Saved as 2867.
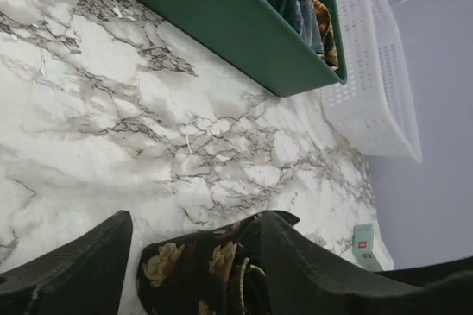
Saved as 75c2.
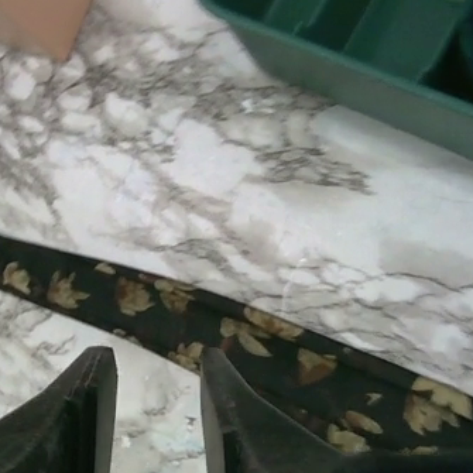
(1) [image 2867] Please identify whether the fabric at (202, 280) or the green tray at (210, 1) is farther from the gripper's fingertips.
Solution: The green tray
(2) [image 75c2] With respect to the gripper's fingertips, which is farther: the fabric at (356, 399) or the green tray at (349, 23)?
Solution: The green tray
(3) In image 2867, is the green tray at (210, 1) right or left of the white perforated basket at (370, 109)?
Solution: Left
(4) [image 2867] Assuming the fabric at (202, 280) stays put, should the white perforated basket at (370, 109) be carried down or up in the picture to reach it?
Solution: Down
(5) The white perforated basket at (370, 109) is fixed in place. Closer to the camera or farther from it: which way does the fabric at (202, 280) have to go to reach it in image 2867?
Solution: Farther
